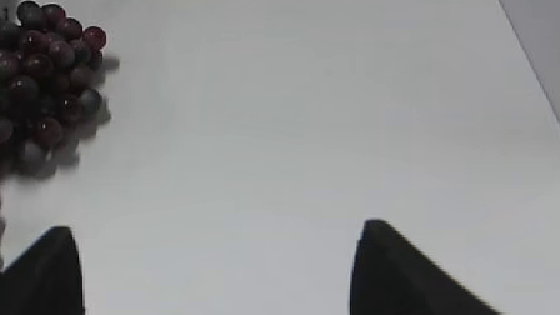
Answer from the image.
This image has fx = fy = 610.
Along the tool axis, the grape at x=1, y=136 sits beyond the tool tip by 23.4 centimetres.
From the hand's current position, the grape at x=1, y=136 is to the left.
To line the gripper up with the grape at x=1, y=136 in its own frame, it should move 12.5 centimetres left and 7.1 centimetres down.
